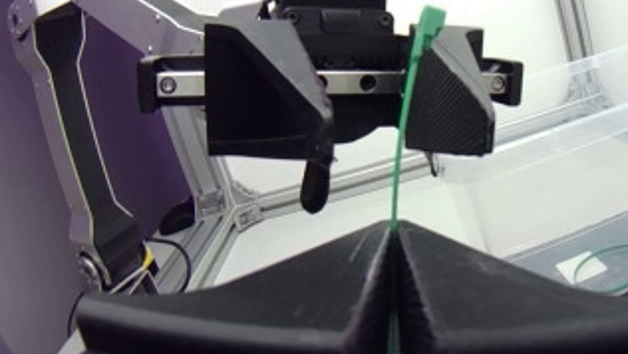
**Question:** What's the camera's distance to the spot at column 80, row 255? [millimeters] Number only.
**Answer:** 454

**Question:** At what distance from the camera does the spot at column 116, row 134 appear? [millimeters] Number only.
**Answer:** 1609

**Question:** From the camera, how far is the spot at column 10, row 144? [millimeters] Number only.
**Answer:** 1258

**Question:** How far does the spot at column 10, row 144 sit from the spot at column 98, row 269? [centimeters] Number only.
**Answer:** 112.9

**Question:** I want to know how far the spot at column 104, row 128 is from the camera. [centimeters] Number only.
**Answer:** 154.6

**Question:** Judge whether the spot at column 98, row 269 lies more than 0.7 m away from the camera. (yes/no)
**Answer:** no

